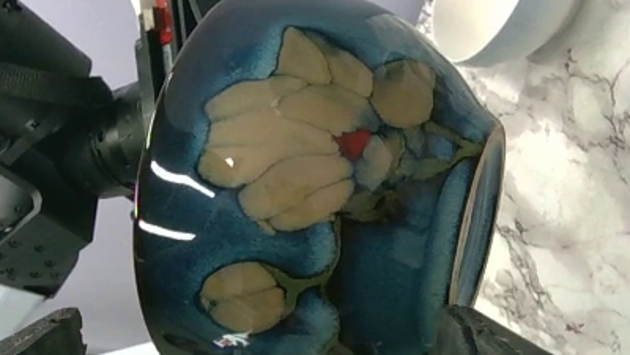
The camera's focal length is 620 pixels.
**Question:** how much do we shift the wrist sideways to center the fingers on the white bowl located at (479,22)
Tell me briefly.
**Answer:** Should be 14.9 centimetres to the right.

**Question:** How far forward along the gripper's axis does the white bowl sit relative to the gripper's fingertips? Tell me briefly.
**Answer:** About 33.2 centimetres.

